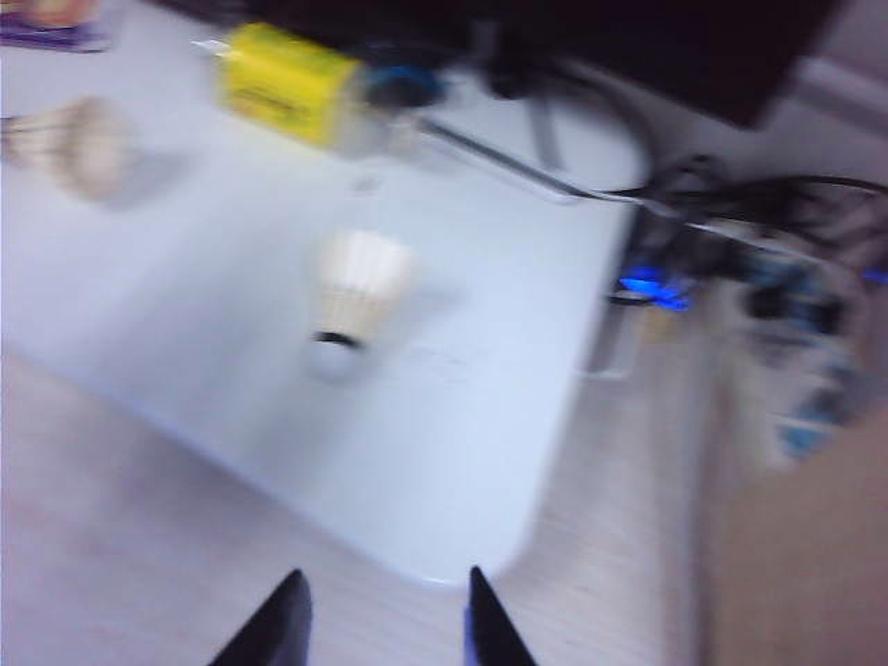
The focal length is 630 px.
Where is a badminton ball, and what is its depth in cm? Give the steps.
Location: (365, 269)
Edge pixels: (358, 355), (369, 232)
Apparent size = √((369 − 358)² + (355 − 232)²) = 123 px
True size ≈ 7.3 cm
Depth = focal length × true size / apparent size = 630 × 7.3 / 123 = 37.4 cm
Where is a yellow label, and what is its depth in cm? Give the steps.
Location: (285, 82)
Edge pixels: (225, 57), (341, 103)
Apparent size = √((341 − 225)² + (103 − 57)²) = 125 px
True size ≈ 8.8 cm
Depth = focal length × true size / apparent size = 630 × 8.8 / 125 = 44.4 cm
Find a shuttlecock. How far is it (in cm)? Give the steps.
Location: (75, 142)
Edge pixels: (50, 173), (90, 97)
Apparent size = √((90 − 50)² + (173 − 97)²) = 86 px
True size ≈ 5.3 cm
Depth = focal length × true size / apparent size = 630 × 5.3 / 86 = 38.8 cm
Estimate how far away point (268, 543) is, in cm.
36.7
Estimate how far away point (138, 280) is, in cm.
38.2
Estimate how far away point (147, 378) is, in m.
0.35
